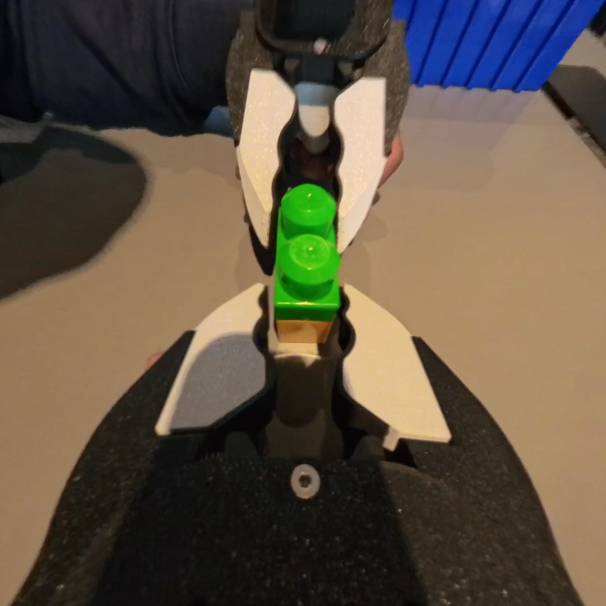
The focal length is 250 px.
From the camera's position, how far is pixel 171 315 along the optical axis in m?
0.17

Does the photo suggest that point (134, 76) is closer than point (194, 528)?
No

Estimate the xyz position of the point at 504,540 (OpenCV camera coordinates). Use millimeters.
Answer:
(37, 43, 46)

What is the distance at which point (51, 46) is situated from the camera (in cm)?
20.6

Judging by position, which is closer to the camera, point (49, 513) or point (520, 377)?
point (49, 513)

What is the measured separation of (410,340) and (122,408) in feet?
0.30

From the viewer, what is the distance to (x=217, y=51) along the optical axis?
0.666 feet

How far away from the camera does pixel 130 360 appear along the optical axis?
15.9cm

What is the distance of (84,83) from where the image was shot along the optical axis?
0.22m

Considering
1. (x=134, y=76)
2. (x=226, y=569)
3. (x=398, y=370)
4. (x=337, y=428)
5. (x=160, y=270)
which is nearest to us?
(x=226, y=569)

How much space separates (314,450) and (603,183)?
1.237 feet

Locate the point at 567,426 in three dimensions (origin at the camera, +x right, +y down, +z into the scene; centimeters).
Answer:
(15.8, 7.4, 15.3)

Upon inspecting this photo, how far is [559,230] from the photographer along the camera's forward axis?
0.23 metres

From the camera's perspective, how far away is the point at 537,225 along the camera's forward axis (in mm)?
226

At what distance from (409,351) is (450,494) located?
0.04m

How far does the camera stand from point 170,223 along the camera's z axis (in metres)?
0.21

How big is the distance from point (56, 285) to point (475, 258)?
317mm

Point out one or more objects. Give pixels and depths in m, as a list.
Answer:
- yellow-orange block (303, 331): 0.140 m
